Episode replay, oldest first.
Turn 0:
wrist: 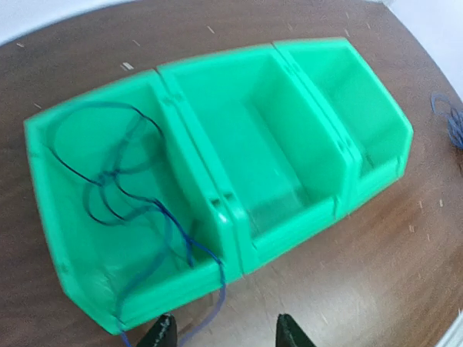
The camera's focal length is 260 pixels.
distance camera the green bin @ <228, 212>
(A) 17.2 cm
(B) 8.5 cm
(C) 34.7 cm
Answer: (A) 17.2 cm
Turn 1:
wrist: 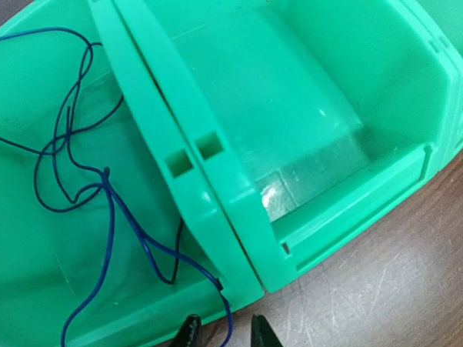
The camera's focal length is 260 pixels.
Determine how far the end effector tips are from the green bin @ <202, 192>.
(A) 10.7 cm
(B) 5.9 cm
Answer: (B) 5.9 cm
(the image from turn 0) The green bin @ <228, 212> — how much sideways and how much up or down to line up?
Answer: Right: 0.2 cm, up: 0.4 cm.
